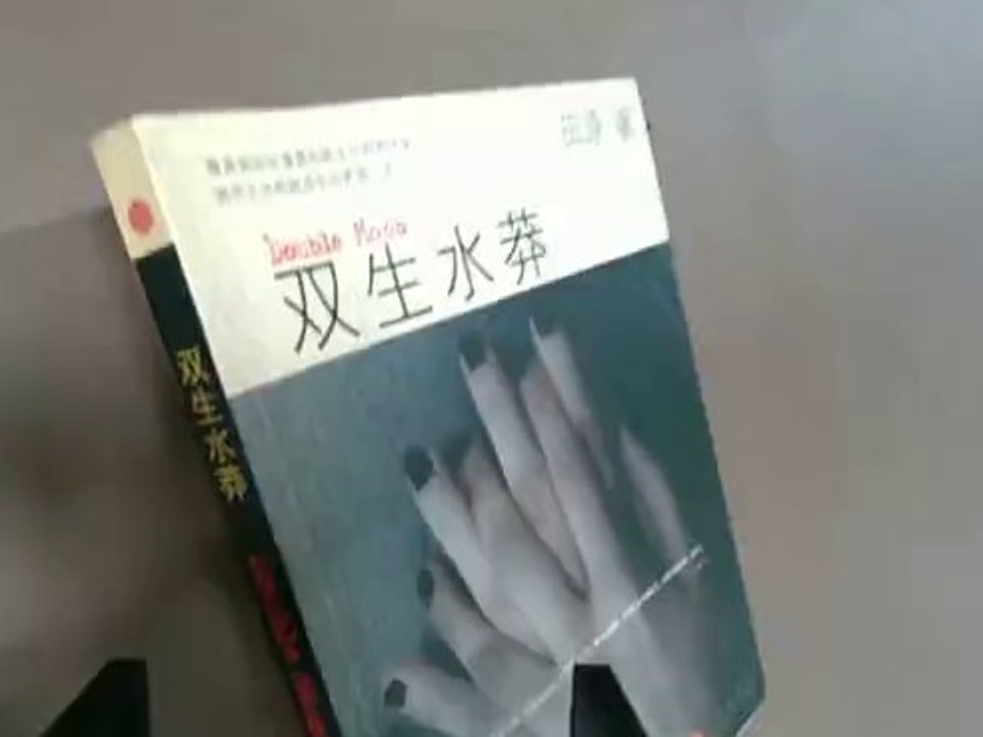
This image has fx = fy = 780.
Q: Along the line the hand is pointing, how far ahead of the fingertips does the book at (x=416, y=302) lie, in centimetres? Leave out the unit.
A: 2.5
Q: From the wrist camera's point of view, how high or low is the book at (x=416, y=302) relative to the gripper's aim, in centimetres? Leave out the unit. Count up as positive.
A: 7.6
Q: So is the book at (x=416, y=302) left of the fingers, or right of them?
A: right
